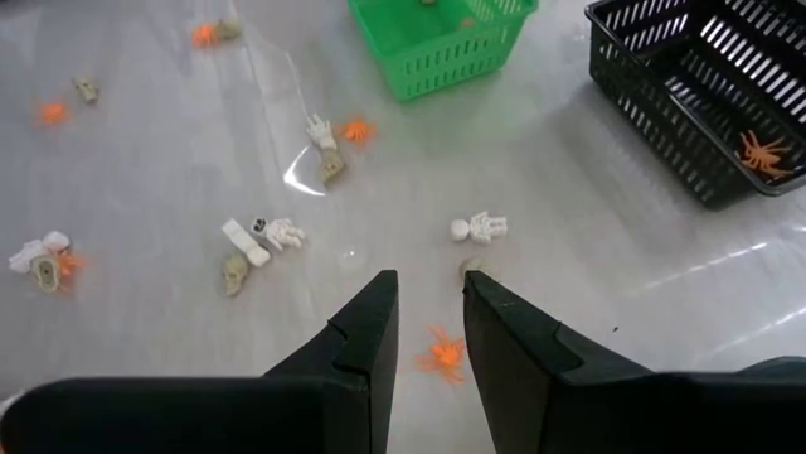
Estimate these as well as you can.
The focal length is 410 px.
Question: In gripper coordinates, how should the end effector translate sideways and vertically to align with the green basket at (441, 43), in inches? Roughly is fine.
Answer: It's 1 inch right and 3 inches up.

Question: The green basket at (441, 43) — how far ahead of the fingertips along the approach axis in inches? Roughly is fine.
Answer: Close to 8 inches.

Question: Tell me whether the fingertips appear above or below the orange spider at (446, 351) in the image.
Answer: The fingertips appear above the orange spider at (446, 351) in the image.

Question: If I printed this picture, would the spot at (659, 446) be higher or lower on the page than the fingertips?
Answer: The spot at (659, 446) is lower in the picture.

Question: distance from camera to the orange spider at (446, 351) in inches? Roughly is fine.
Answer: 9 inches or so.

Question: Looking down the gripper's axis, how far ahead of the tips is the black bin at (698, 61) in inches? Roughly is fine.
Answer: Still 9 inches.

